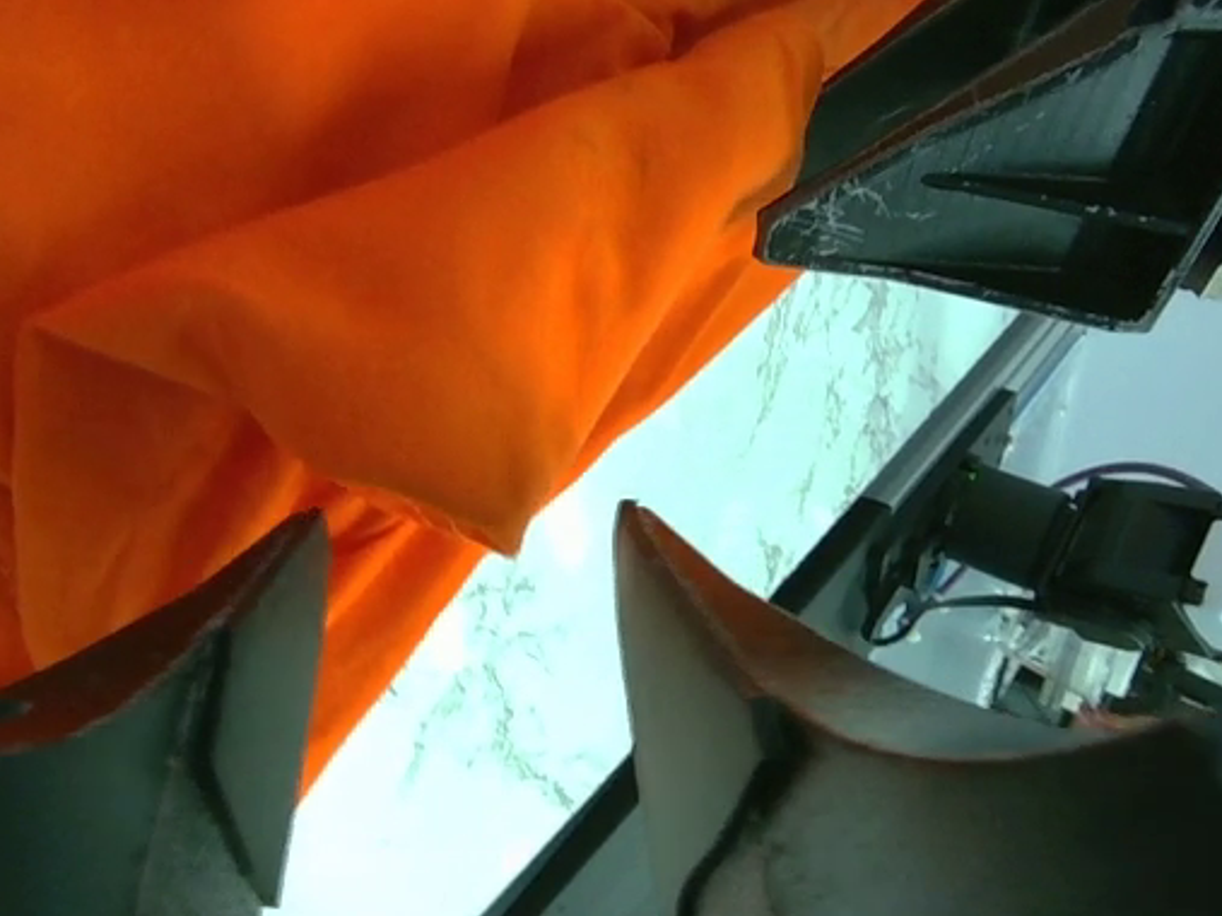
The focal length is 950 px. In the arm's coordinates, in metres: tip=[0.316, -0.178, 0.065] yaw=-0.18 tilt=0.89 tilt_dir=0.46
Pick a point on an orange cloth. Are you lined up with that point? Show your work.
Orange cloth: at (169, 191)
Going straight down, the gripper lands at: (465, 532)
Gap right in the image ≈ -0.020 m
Gap up in the image ≈ 0.051 m
Image right, in the arm's axes = (cos(yaw), sin(yaw)) = (cos(-0.18), sin(-0.18)) = (0.984, -0.179)
Image up, in the arm's axes = (-sin(yaw), cos(yaw)) = (0.179, 0.984)
Move = gap right × image right + gap up × image up = -0.020 × (0.984, -0.179) + 0.051 × (0.179, 0.984) = (-0.011, 0.054) m
New position = tip + move = (0.316, -0.178) + (-0.011, 0.054) = (0.305, -0.124) m
Distance to move = √((-0.011)² + 0.054²) = 0.055 m
Lined up (within 0.02 m)? 0.055 ≥ 0.02, so no
